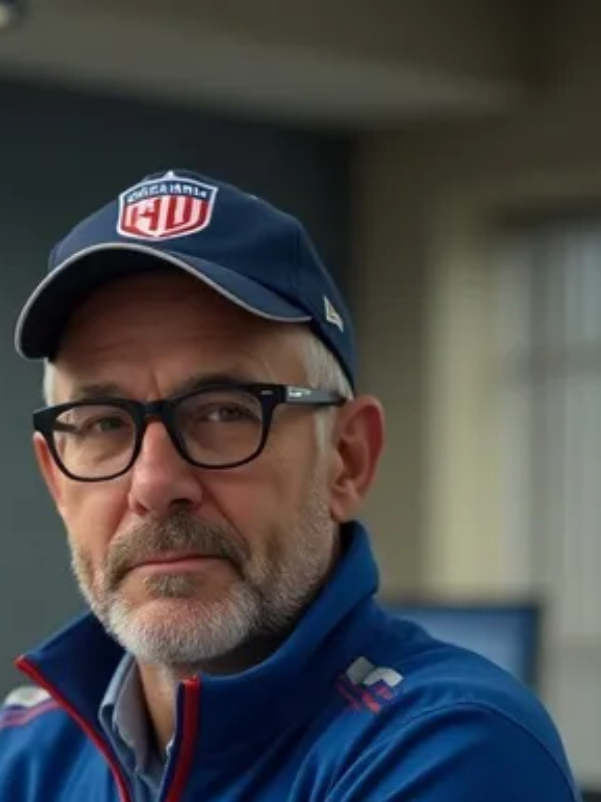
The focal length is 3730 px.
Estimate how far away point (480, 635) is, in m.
8.118
